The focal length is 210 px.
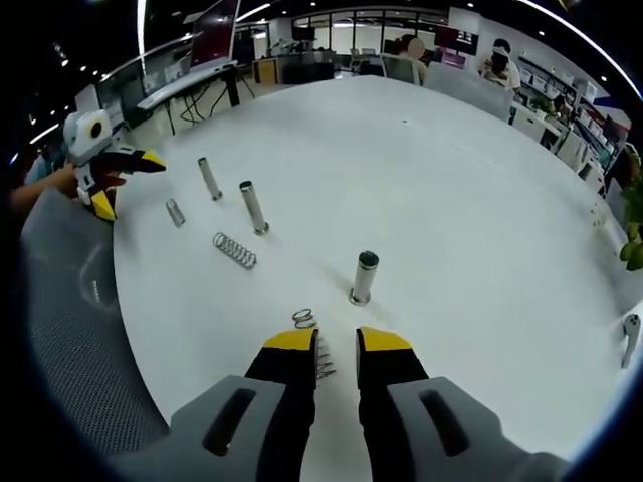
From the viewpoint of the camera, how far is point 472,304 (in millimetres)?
150

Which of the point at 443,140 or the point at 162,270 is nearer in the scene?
the point at 162,270

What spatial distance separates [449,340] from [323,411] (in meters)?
0.11

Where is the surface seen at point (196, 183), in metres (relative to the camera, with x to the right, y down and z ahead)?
(-0.203, -0.083, 0.271)

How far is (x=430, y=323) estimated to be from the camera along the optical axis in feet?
0.47

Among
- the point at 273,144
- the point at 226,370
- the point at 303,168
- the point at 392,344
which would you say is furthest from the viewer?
the point at 273,144

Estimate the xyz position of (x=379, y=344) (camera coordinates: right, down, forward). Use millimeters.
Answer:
(23, 49, 88)

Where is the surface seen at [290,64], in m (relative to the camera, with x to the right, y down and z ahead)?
(-0.930, -4.121, 3.775)

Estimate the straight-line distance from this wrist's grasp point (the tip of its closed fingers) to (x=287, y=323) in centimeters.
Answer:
4.2

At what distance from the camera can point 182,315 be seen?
5.80 inches

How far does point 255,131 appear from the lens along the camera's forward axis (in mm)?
377

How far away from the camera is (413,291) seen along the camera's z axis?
162 millimetres

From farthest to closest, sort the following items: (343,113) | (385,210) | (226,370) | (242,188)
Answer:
(343,113) → (385,210) → (242,188) → (226,370)

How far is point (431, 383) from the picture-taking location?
5.5 centimetres

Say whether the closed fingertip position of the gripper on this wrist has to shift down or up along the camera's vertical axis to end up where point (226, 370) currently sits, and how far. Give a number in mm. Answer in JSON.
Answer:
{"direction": "down", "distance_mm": 37}

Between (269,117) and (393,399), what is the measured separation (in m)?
0.52

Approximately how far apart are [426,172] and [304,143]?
0.645ft

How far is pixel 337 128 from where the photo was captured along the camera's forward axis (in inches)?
14.42

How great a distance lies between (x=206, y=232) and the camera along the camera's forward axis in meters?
0.21

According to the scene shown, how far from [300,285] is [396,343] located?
99 mm

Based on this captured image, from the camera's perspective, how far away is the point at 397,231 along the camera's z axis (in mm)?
203

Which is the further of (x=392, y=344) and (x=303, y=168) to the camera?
(x=303, y=168)

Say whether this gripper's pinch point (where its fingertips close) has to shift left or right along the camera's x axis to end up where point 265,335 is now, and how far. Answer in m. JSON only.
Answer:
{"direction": "left", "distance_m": 0.052}

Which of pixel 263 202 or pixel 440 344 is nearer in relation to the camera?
pixel 440 344

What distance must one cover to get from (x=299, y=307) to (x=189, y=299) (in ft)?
0.34

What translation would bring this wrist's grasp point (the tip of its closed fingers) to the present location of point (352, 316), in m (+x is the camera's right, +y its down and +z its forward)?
(0.013, -0.003, 0.026)

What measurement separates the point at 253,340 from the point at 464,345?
0.538 feet
